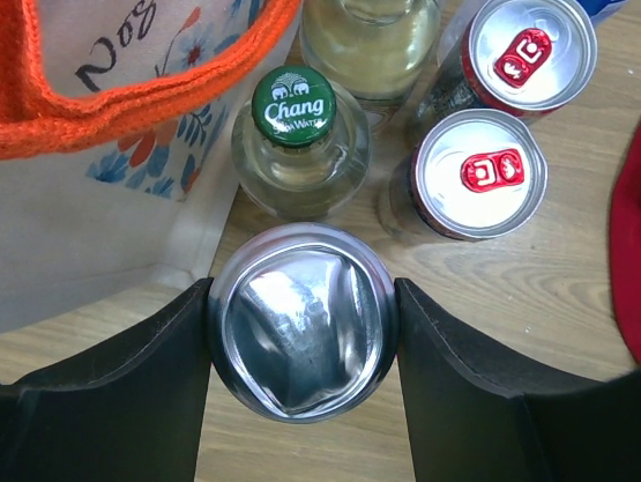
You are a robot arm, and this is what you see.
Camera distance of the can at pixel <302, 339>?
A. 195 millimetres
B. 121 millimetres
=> B
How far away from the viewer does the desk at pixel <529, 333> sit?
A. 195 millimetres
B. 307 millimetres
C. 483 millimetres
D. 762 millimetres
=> B
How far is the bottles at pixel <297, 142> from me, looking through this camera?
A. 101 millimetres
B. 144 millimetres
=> B
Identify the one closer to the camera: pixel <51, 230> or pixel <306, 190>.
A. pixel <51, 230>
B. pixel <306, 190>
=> A
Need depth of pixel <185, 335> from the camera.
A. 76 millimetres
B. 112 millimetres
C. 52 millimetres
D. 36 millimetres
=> B
